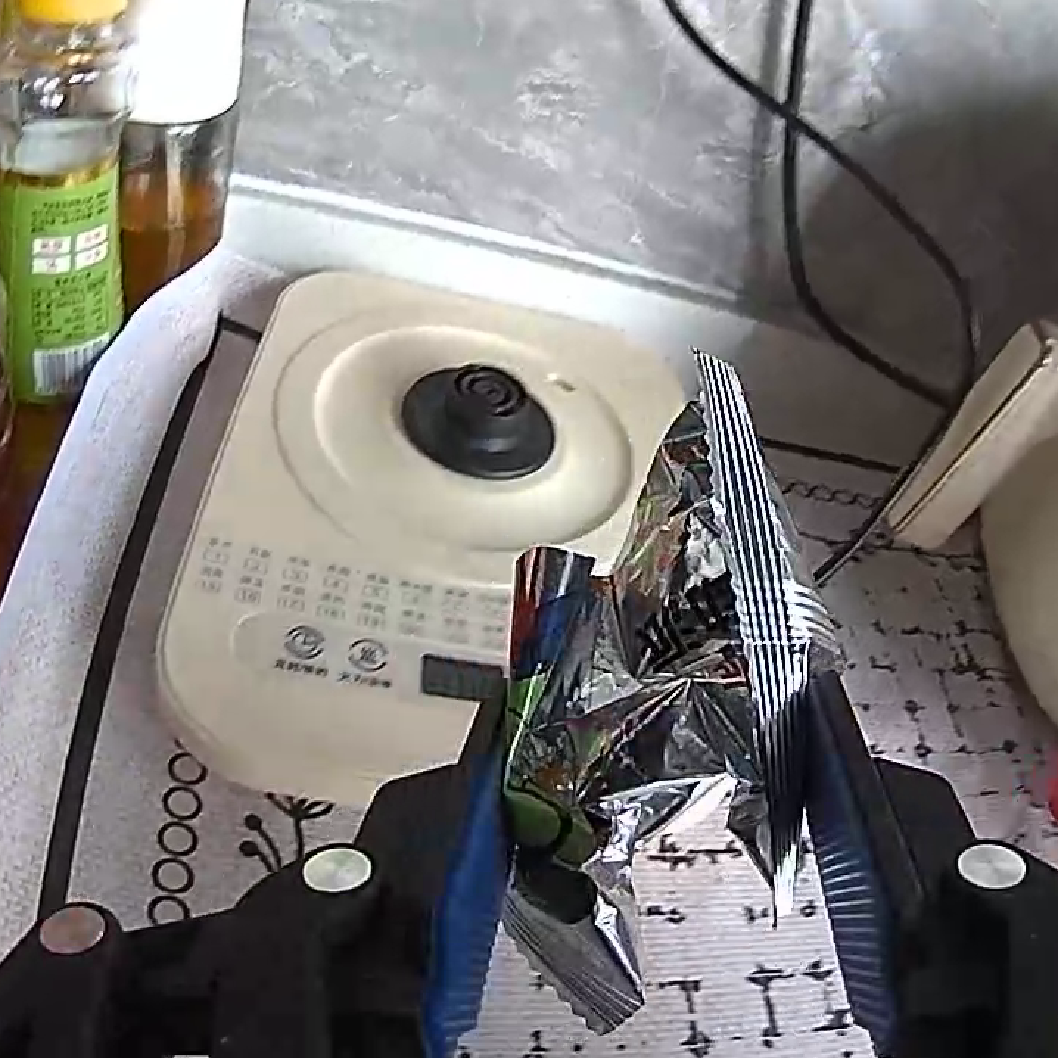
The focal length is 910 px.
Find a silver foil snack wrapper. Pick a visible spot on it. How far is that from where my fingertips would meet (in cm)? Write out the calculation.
Where the fingertips would meet: at (654, 710), depth ≈ 13.1 cm
Silver foil snack wrapper: at (662, 675), depth ≈ 10.9 cm
Forward = object depth - fingertip depth = 10.9 - 13.1 = -2.2 cm
Right of the fingertips ≈ 0.1 cm
Down from the fingertips ≈ -1.0 cm
Total distance = √(forward² + right² + down²) = √((-2.2)² + 0.1² + (-1.0)²) = 2.4 cm
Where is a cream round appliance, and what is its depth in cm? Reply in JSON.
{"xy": [408, 436], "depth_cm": 29.8}
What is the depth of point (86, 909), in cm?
6.6
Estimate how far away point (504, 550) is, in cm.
28.0
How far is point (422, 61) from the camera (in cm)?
31.6
